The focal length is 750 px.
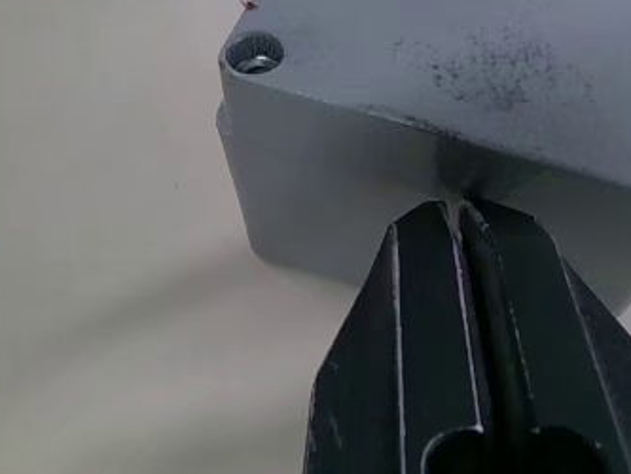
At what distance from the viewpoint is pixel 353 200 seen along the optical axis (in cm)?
11.1

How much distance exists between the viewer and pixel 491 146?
0.290ft

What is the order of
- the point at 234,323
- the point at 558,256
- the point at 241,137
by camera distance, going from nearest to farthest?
1. the point at 558,256
2. the point at 241,137
3. the point at 234,323

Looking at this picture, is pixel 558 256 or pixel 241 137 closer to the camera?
pixel 558 256

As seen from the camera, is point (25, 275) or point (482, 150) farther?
point (25, 275)

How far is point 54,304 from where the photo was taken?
0.140 metres

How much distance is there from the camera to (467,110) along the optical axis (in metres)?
0.091

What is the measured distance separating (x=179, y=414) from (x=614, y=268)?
7.5 cm

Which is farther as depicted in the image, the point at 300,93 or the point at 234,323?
the point at 234,323

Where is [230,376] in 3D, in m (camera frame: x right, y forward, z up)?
(-0.014, 0.131, -0.024)

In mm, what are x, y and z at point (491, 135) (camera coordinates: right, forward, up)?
(22, 89, 13)

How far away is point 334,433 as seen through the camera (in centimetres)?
6.4

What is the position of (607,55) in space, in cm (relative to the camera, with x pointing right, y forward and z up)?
(3.9, 9.5, 2.5)

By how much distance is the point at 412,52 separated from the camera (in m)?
0.097

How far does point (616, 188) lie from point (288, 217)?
55mm

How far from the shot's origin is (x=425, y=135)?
0.298 feet

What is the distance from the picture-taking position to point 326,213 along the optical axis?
0.385 feet

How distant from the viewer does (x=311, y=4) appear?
3.99 inches

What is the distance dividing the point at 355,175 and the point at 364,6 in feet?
0.077

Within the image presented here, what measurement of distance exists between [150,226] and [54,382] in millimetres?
32

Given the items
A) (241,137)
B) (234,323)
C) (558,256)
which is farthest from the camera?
(234,323)

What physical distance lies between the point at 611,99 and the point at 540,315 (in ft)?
0.117
